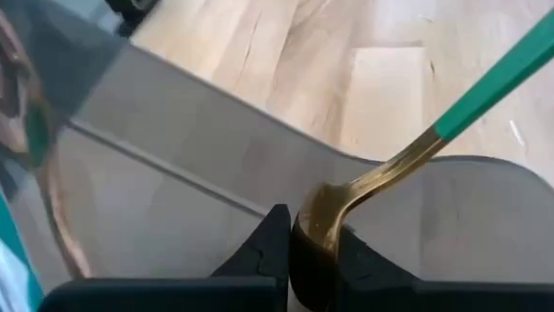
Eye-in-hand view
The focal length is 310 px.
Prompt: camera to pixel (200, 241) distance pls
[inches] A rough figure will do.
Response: 5 in

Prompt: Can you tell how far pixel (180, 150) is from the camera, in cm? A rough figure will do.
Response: 17 cm

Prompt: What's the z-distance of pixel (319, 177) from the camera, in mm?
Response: 147 mm

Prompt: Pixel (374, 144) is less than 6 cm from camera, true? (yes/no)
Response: no

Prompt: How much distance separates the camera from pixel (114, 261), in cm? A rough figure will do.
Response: 14 cm

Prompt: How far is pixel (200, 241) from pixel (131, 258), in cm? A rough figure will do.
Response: 3 cm

